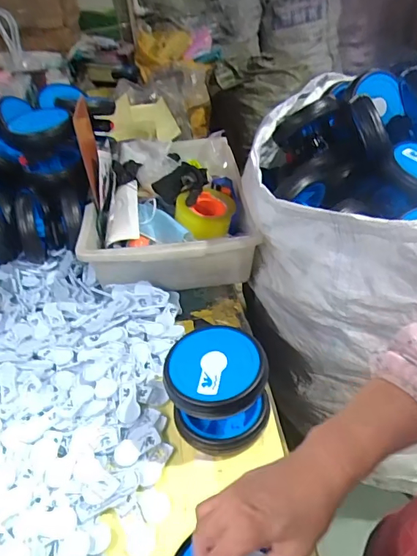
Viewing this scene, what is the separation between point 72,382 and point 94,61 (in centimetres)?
199.7

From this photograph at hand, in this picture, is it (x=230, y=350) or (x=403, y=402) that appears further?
(x=230, y=350)

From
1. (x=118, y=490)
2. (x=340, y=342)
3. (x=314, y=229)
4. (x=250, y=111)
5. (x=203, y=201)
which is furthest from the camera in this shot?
(x=250, y=111)

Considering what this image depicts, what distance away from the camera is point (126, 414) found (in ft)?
2.110

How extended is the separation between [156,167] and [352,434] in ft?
2.548

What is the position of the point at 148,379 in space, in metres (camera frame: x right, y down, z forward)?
(-0.092, 0.157, 0.687)

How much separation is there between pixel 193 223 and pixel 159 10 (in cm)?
224.3

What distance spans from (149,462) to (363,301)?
0.375m

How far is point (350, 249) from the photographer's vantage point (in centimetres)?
62.7

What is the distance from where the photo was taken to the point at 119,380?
675mm

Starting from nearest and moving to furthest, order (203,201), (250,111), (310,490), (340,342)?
(310,490), (340,342), (203,201), (250,111)

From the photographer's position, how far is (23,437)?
0.607m

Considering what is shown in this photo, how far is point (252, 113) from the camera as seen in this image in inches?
82.93

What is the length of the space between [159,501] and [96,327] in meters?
0.319

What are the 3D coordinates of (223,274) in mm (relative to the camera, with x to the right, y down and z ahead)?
(29, -6, 847)

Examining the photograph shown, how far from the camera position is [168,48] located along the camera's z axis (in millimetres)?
2257

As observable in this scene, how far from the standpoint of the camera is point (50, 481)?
573 mm

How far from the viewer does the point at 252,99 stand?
2130 mm

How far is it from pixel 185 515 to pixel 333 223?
0.420m

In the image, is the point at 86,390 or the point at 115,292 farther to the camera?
the point at 115,292

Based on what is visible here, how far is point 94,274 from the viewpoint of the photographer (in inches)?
34.24

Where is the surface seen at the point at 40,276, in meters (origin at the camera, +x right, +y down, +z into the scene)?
(-0.340, -0.004, 0.899)

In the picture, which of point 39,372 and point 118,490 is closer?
point 118,490
